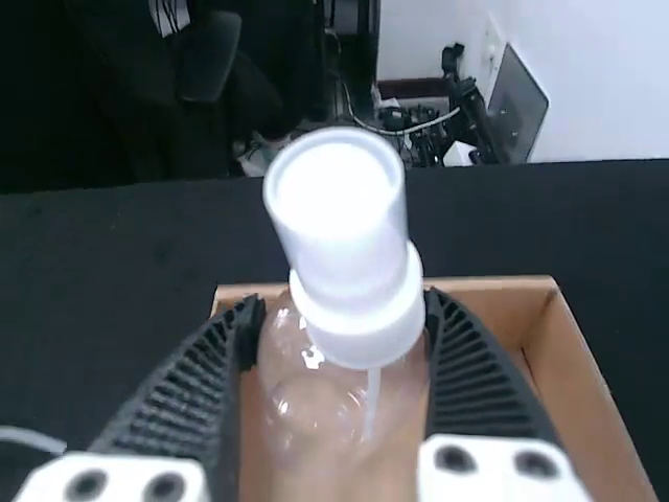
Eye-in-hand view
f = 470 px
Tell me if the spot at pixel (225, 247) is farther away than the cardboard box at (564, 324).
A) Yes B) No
A
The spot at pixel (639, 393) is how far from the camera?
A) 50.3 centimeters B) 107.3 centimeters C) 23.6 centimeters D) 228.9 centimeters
C
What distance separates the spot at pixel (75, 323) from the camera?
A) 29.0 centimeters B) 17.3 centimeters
A
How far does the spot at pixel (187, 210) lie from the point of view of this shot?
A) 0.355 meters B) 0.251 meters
A
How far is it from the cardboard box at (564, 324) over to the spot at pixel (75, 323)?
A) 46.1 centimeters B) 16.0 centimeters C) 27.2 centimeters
C
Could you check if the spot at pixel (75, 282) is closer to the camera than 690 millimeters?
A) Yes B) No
A
